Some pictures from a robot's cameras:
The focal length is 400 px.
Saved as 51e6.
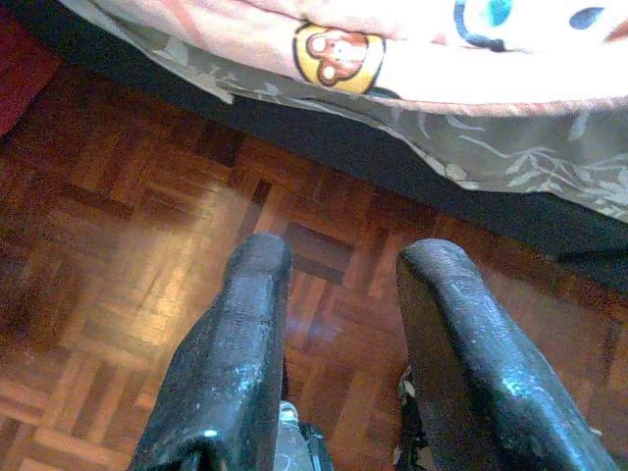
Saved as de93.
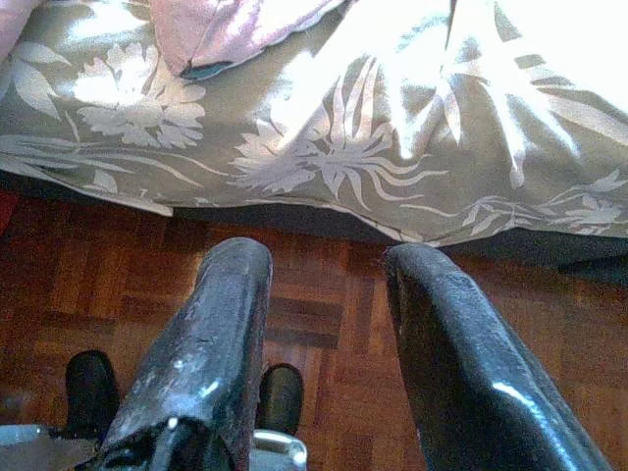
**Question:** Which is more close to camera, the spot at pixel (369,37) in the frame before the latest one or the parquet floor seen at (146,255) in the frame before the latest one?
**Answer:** the spot at pixel (369,37) in the frame before the latest one

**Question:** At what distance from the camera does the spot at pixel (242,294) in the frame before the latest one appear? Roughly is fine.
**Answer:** 7 centimeters

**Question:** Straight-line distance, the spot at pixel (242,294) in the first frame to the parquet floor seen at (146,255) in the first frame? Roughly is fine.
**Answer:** 69 centimeters

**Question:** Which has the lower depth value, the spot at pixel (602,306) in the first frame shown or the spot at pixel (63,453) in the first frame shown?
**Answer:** the spot at pixel (63,453) in the first frame shown

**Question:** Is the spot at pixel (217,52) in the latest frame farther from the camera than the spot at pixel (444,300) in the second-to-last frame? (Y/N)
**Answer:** Y

